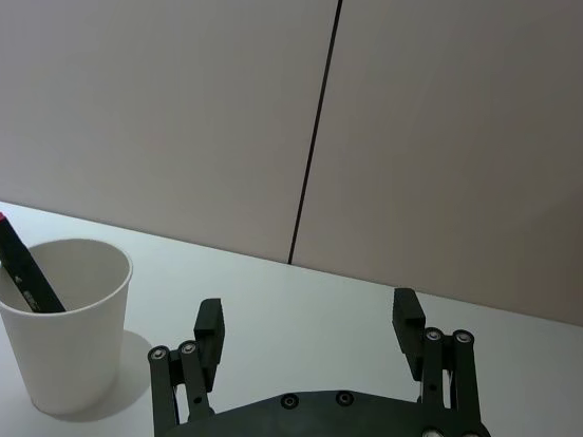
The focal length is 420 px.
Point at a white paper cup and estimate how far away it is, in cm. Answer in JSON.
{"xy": [67, 352], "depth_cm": 27.9}
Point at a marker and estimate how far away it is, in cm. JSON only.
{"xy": [16, 258], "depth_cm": 28.6}
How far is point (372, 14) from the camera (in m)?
0.394
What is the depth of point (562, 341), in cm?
48.1
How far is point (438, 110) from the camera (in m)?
0.422
